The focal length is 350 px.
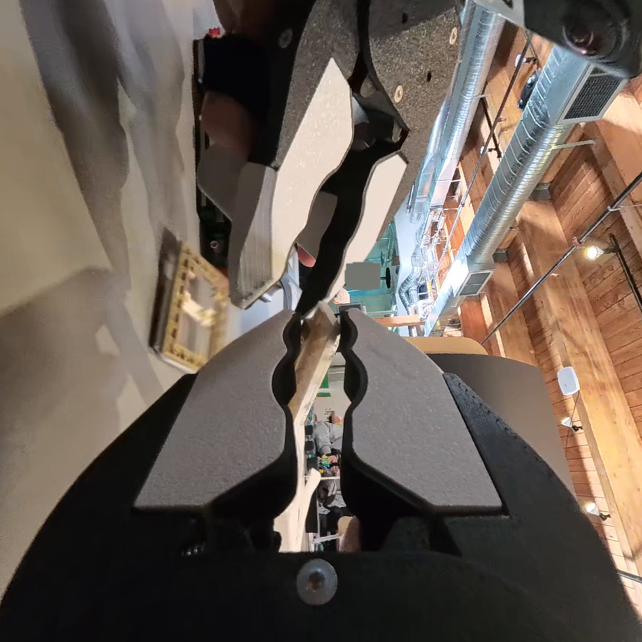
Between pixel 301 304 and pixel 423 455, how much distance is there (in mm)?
121

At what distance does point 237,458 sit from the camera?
7.1 centimetres

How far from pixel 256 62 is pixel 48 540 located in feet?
0.479

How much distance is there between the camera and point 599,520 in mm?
3474

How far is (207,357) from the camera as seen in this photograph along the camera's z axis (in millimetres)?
217

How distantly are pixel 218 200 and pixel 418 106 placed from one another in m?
0.097

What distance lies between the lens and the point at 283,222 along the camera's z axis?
13.5cm

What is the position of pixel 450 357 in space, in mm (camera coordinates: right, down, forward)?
(246, 71, 664)

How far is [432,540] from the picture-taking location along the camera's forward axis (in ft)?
0.201

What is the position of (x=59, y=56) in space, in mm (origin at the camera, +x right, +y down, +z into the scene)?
(-90, -91, 128)

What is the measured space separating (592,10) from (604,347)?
420.5 cm

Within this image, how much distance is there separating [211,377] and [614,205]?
3.249 metres

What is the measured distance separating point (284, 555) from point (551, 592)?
0.040 meters

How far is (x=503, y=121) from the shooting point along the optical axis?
180.71 inches

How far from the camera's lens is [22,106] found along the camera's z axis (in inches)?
4.33

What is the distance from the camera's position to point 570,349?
3379mm

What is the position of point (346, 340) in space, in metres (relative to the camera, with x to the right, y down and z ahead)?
(0.008, 0.007, 0.113)

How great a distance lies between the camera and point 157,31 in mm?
207
